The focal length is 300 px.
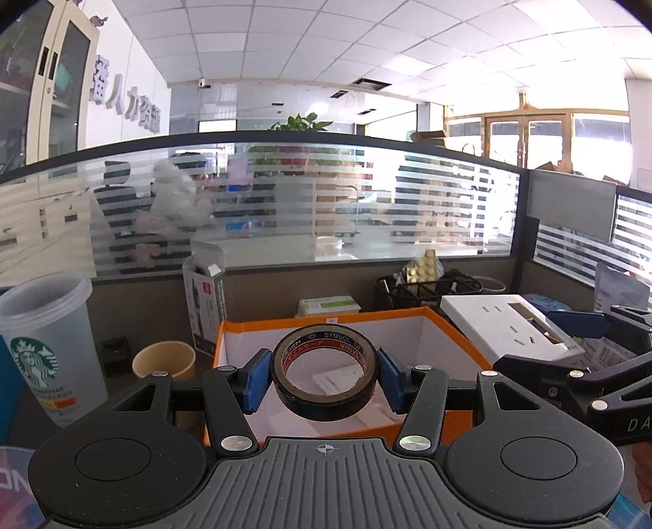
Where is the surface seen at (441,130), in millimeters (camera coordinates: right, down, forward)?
(2172, -2867, 4983)

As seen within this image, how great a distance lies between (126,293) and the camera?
0.424m

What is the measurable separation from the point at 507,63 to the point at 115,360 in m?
4.198

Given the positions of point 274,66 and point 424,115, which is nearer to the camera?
point 274,66

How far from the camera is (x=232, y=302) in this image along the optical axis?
487 mm

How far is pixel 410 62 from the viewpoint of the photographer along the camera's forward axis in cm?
311.7

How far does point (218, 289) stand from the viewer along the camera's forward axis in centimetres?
40.6

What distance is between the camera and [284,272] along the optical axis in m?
0.497

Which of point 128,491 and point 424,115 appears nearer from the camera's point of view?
point 128,491

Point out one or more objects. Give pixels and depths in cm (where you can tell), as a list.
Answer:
- open orange box (460, 337)
- glass partition (326, 203)
- paper cup (164, 361): 32.5 cm
- black tape roll (322, 396)
- plate (505, 325): 17.1 cm

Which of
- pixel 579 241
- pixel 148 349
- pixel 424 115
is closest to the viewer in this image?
pixel 148 349

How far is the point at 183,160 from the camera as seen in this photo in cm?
39.6

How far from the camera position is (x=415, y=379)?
0.338 ft

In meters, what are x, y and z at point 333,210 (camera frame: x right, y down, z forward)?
(0.009, -0.115, 0.494)

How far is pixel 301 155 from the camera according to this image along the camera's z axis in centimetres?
44.7

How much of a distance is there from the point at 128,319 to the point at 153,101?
3.896 meters

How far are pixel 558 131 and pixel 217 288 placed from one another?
4572 millimetres

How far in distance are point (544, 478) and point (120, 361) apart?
50.4 cm
